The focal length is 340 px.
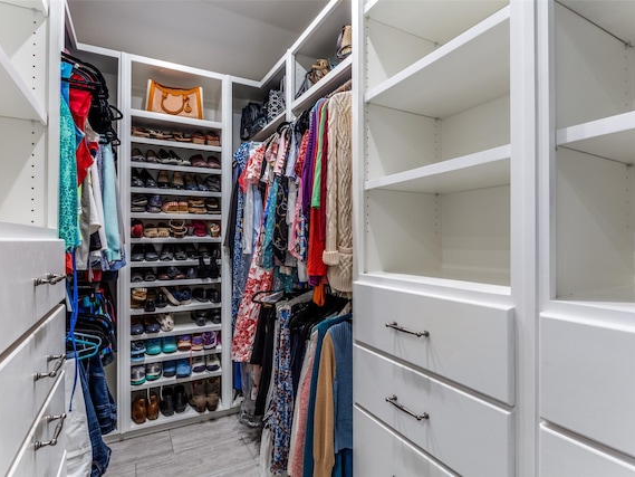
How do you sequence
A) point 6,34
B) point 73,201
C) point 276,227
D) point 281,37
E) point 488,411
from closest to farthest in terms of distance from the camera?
point 488,411
point 6,34
point 73,201
point 276,227
point 281,37

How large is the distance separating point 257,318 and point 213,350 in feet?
1.97

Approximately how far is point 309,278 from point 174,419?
1.56 metres

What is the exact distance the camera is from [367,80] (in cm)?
125

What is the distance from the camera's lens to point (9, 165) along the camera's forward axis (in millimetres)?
986

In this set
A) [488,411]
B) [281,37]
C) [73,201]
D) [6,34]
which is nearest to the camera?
[488,411]

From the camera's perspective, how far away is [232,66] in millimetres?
2599

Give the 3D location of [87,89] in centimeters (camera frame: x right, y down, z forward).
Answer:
(-99, -64, 146)

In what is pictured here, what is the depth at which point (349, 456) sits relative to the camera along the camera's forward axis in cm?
132

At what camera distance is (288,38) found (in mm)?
2389

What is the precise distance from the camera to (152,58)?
2.37 m

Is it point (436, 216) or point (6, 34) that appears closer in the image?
point (6, 34)

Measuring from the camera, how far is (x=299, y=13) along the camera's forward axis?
2.16 metres

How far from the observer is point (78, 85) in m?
1.41

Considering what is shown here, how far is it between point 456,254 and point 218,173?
1763 millimetres

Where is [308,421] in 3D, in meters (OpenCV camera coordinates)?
(-0.04, 0.73, 1.35)

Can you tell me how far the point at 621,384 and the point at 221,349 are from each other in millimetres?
2260

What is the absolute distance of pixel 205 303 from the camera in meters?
2.40

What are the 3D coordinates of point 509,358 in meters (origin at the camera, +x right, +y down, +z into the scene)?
(0.43, 0.27, 0.76)

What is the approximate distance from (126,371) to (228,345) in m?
0.64

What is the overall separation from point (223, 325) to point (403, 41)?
2.03 m

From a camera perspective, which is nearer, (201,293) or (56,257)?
(56,257)
